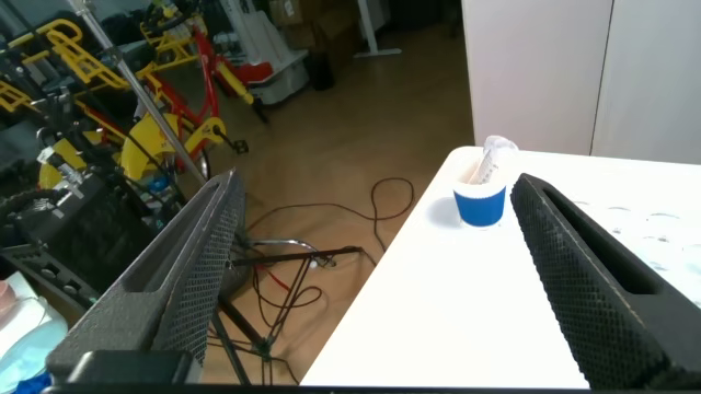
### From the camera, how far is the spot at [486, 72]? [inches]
43.9 in

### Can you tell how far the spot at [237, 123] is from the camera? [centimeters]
325.4 cm

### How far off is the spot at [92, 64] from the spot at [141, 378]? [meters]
2.214 m

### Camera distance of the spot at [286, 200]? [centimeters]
209.4 cm

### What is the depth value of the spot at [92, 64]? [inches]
69.4 in

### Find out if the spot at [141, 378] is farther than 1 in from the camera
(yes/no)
yes

